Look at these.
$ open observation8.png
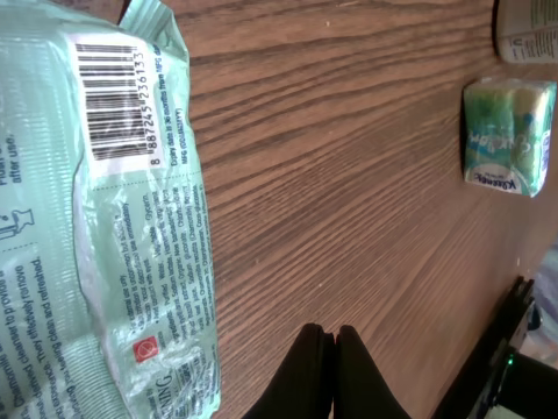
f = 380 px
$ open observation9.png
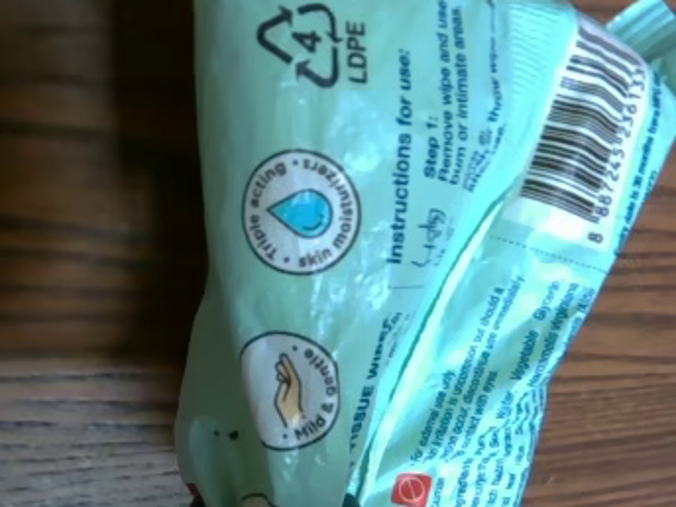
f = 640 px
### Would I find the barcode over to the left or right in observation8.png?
left

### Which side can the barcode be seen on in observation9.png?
right

